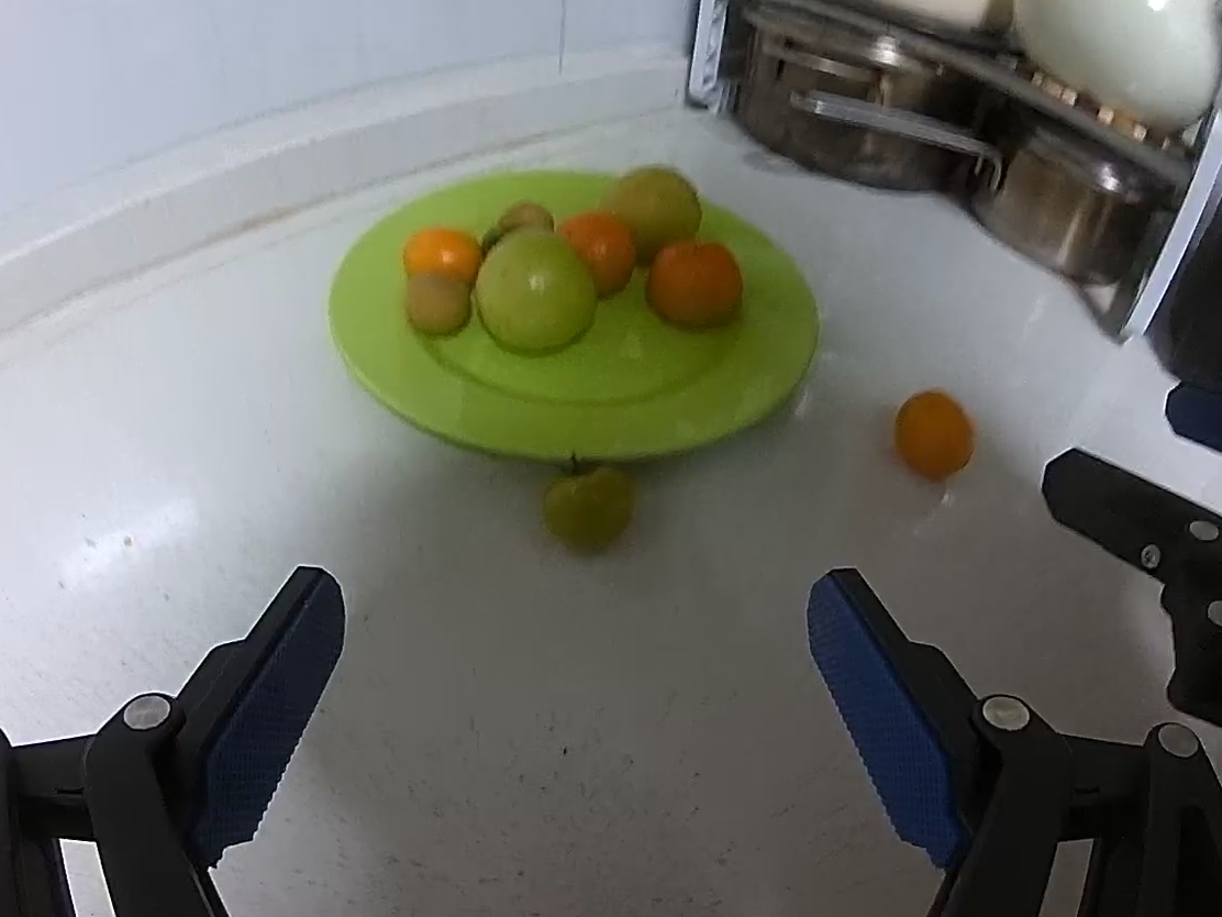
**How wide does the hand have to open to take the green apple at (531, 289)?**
I'd estimate 4.7 centimeters.

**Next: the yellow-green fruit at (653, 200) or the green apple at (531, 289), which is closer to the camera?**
I'd say the green apple.

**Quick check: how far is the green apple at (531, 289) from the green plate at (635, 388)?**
~5.8 centimeters

